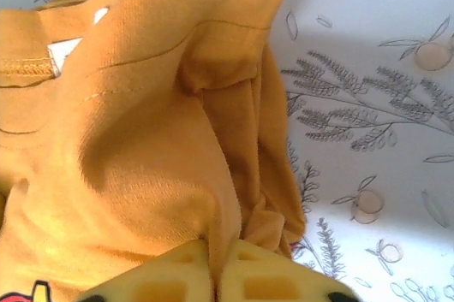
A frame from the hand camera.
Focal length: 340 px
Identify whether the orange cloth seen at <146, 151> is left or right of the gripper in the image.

left

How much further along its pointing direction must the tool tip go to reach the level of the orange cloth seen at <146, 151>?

approx. 0.4 inches

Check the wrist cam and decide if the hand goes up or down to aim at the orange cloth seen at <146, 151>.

up

